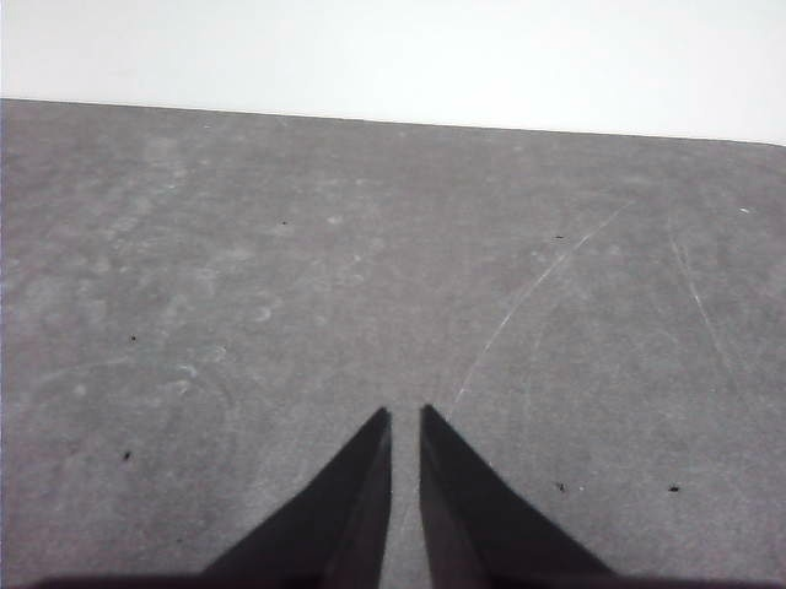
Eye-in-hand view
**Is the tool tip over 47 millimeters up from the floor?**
Yes

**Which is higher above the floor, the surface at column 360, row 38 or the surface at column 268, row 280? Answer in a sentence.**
Of the surface at column 360, row 38 and the surface at column 268, row 280, the surface at column 360, row 38 is higher.

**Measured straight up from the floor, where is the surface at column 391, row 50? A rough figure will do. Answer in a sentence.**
Relative to the floor, the height of the surface at column 391, row 50 is 83 millimeters.

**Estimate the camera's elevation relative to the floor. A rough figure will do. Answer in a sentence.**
The lens's height over the floor is 208 millimeters.

